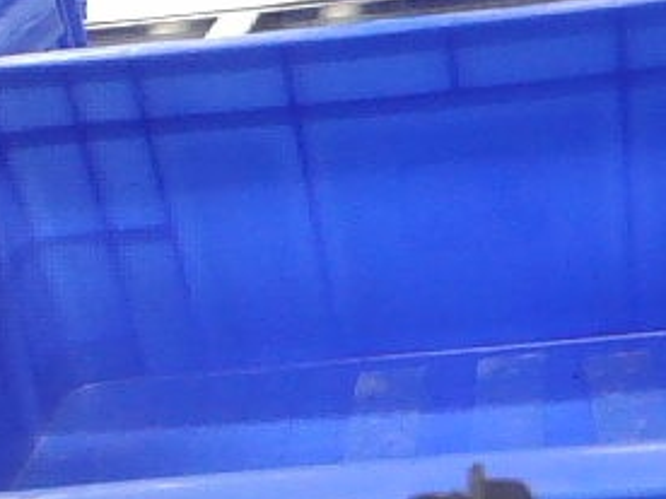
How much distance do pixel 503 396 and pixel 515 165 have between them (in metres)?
0.100

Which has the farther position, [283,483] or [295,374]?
[295,374]

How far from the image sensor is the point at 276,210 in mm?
521

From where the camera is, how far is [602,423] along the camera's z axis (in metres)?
0.473

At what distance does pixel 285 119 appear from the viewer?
0.502 meters

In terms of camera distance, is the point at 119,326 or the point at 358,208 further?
the point at 119,326

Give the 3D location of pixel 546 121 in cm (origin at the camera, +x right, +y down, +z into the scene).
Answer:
(8.9, -5.3, 48.7)

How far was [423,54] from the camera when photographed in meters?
0.482

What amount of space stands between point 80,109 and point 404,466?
340 mm

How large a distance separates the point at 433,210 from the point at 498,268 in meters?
0.040

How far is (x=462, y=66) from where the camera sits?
1.580 ft

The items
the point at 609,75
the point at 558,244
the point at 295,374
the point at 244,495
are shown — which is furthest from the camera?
the point at 295,374

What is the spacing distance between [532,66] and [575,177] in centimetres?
5.3

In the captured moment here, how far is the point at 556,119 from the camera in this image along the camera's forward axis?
48.6 cm

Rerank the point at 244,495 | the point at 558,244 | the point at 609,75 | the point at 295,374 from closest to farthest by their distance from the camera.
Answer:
the point at 244,495 → the point at 609,75 → the point at 558,244 → the point at 295,374

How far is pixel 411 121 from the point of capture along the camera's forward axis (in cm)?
49.5

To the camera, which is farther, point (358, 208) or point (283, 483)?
point (358, 208)

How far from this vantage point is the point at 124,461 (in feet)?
1.670

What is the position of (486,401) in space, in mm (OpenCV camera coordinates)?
(65, 65, 501)

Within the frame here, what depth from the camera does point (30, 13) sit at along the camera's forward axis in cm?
71.8

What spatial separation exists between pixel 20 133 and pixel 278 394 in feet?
0.515

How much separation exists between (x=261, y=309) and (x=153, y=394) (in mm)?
63

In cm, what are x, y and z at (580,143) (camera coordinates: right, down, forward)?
(10.4, -4.5, 48.9)
